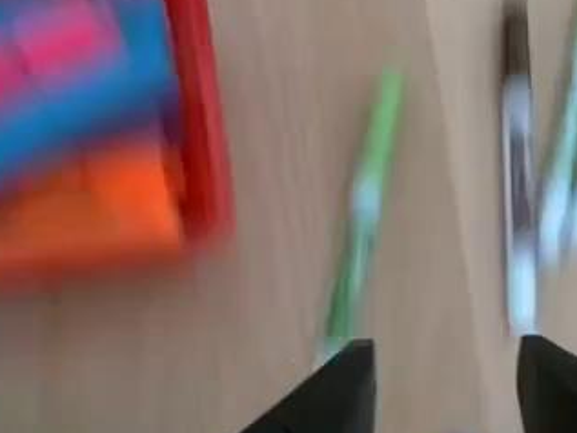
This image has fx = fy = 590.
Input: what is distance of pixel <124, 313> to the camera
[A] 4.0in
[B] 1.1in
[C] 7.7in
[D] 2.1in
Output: [C] 7.7in
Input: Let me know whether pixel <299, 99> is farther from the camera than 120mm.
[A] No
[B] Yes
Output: [B] Yes
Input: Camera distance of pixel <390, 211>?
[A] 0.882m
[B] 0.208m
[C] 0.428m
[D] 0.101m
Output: [B] 0.208m
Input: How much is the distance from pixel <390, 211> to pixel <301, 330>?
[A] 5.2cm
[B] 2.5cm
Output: [A] 5.2cm
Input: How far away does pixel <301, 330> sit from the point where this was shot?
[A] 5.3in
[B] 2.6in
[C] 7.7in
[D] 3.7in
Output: [C] 7.7in
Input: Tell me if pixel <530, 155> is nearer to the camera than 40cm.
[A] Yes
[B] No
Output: [A] Yes
